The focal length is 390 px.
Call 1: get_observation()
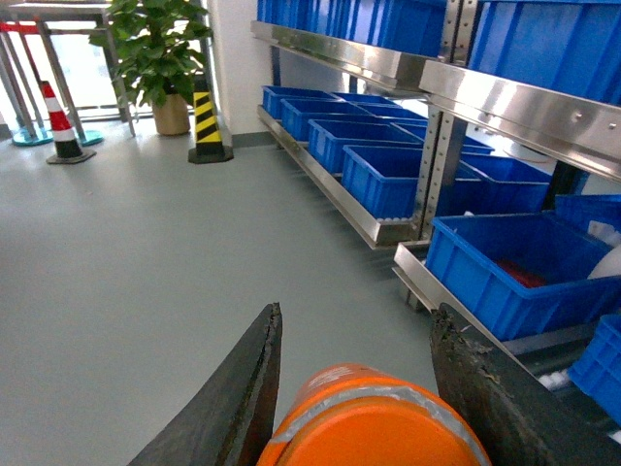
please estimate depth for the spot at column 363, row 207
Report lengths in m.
1.45
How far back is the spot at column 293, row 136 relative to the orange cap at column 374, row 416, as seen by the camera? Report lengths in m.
2.12
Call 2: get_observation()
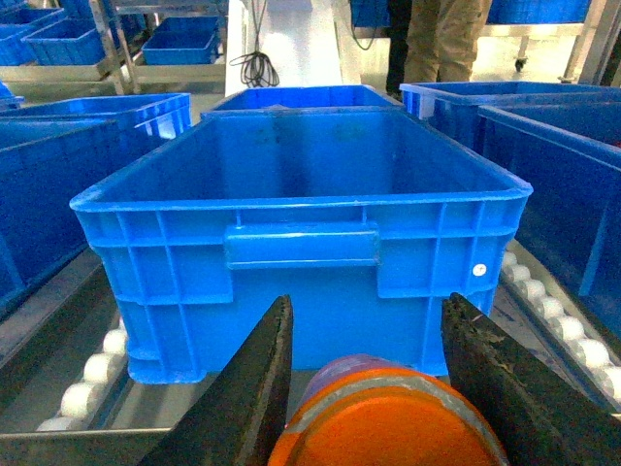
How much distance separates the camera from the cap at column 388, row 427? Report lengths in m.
0.06
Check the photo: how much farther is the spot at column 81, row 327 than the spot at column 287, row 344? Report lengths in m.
0.33
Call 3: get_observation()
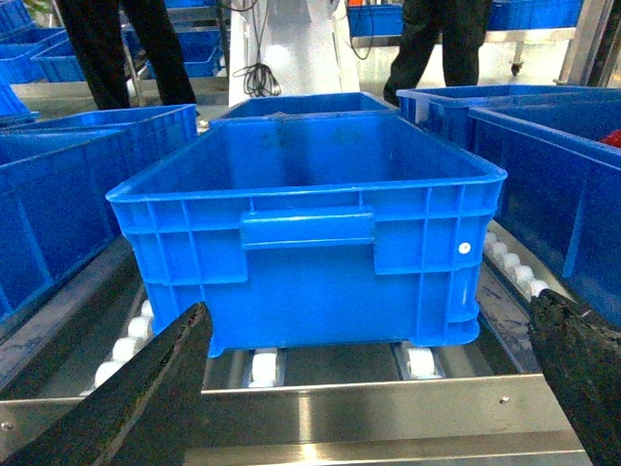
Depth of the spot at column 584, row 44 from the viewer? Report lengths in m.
0.95
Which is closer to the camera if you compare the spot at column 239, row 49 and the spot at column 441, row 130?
spot at column 441, row 130
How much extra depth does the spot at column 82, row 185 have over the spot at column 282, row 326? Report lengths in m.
0.22
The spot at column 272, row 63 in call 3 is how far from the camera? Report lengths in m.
1.38
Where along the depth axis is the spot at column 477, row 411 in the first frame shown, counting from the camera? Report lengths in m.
0.07
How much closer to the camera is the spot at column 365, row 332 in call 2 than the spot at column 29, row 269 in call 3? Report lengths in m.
0.17
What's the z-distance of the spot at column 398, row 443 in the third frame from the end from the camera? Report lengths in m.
0.06
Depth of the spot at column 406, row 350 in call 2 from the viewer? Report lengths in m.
0.31
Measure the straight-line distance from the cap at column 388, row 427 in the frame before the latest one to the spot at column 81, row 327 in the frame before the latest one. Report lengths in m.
0.44
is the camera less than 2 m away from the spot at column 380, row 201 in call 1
Yes
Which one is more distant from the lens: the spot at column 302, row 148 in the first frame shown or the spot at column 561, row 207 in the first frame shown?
spot at column 302, row 148 in the first frame shown
